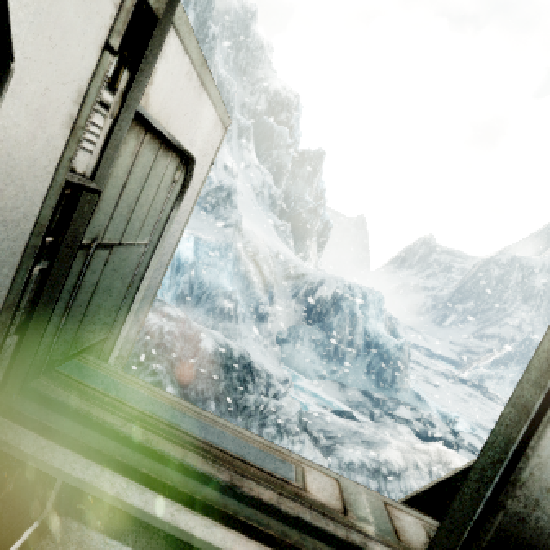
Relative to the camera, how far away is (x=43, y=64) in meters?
1.00

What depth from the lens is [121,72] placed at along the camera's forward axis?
1.44 m

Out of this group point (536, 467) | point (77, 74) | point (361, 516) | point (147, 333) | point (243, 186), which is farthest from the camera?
point (243, 186)

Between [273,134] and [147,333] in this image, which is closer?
[147,333]

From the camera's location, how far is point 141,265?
8.39 ft

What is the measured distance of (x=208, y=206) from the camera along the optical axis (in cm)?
2830

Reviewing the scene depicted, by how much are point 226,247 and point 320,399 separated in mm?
8180

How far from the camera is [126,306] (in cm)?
262

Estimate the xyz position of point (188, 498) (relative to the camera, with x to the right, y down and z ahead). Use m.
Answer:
(-0.26, 0.66, 1.51)

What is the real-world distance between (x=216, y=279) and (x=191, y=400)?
10.9m

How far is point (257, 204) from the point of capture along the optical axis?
38596 mm

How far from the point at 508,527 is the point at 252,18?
53.3 m

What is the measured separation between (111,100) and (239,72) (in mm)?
49601

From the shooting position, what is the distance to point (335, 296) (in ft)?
99.6

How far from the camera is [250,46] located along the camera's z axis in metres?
48.4

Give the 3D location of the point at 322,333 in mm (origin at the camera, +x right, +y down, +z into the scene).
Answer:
(2454, 3250, 28867)

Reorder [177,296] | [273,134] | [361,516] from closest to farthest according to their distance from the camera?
[361,516], [177,296], [273,134]

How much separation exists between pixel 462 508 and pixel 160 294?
67.0 ft

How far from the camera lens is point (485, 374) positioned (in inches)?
2308

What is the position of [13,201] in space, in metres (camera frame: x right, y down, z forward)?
(-0.57, -0.16, 1.10)

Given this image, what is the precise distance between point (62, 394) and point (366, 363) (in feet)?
94.3

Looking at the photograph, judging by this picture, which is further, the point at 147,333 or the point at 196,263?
the point at 196,263

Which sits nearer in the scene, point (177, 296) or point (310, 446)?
point (310, 446)
